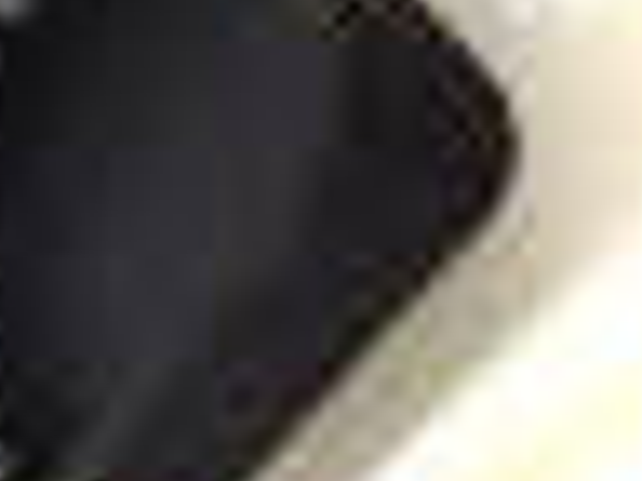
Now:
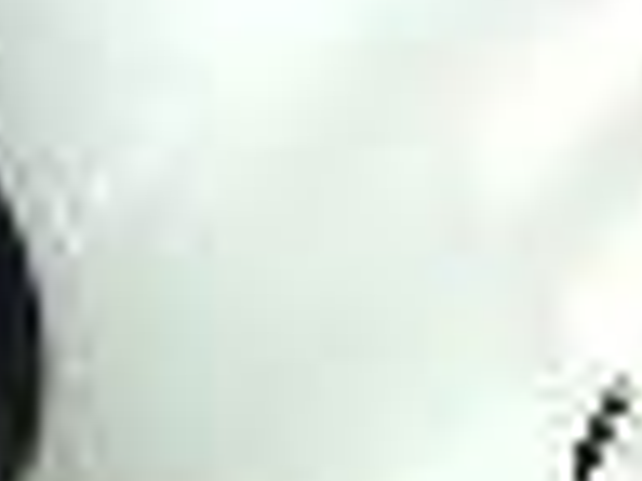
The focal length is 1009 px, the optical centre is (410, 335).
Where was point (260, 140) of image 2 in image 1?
[626, 79]
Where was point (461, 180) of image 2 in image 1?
out of view
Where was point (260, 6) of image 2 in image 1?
[632, 34]
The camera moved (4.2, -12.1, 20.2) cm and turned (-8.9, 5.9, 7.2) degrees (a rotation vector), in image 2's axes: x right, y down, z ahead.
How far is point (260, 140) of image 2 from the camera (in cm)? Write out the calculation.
Match in image 1: (626, 79)
Lens distortion: too large to triangulate
Depth: about 11.7 cm
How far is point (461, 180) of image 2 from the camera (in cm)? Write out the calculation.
Match in image 1: out of view, so can't triangulate
Depth: about 10.8 cm
